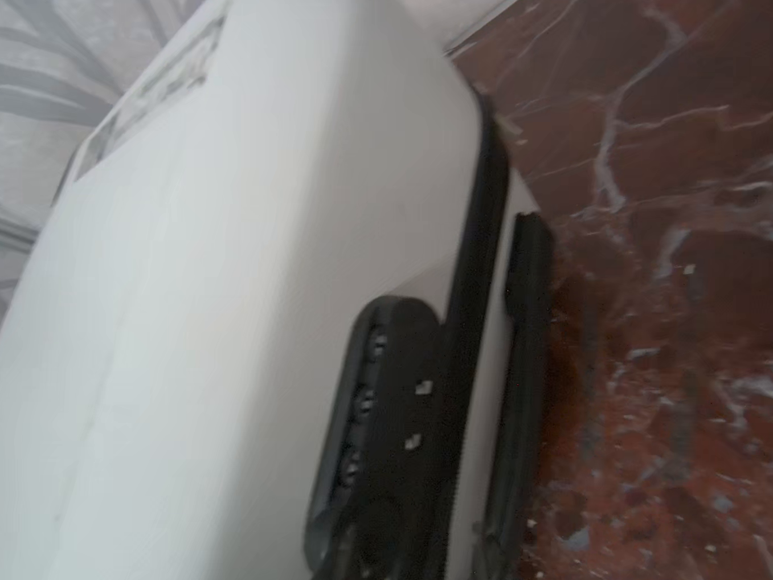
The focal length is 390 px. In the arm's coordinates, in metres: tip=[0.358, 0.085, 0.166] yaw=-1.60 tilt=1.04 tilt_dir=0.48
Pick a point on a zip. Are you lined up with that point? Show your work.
Zip: at (467, 282)
Where the gripper would land if lowered straight down: (531, 530)
Gap right in the picture ≈ 0.007 m (measured in the arm's xy plane; from this camera angle, the point appears left of the landing spot)
Gap up in the picture ≈ 0.078 m
Picture right, in the arm's axes = (cos(yaw), sin(yaw)) = (cos(-1.60), sin(-1.60)) = (-0.029, -1.000)
Picture up, in the arm's axes = (-sin(yaw), cos(yaw)) = (1.000, -0.029)
Move = gap right · picture right + gap up · picture up = 0.007 · (-0.029, -1.000) + 0.078 · (1.000, -0.029) = (0.078, -0.009) m
New position = tip + move = (0.358, 0.085) + (0.078, -0.009) = (0.436, 0.076) m
Length of the move = √(0.078² + (-0.009)²) = 0.079 m
Lined up (within 0.02 m)? 0.079 ≥ 0.02, so no
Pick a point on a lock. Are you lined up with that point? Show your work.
Lock: at (384, 428)
Where the gripper would land if lowered straight down: (531, 530)
Gap right in the picture ≈ -0.005 m
Gap up in the picture ≈ 0.028 m
Picture right, in the arm's axes = (cos(yaw), sin(yaw)) = (cos(-1.60), sin(-1.60)) = (-0.029, -1.000)
Picture up, in the arm's axes = (-sin(yaw), cos(yaw)) = (1.000, -0.029)
Move = gap right · picture right + gap up · picture up = -0.005 · (-0.029, -1.000) + 0.028 · (1.000, -0.029) = (0.028, 0.004) m
New position = tip + move = (0.358, 0.085) + (0.028, 0.004) = (0.386, 0.089) m
Length of the move = √(0.028² + 0.004²) = 0.028 m
Lined up (within 0.02 m)? 0.028 ≥ 0.02, so no
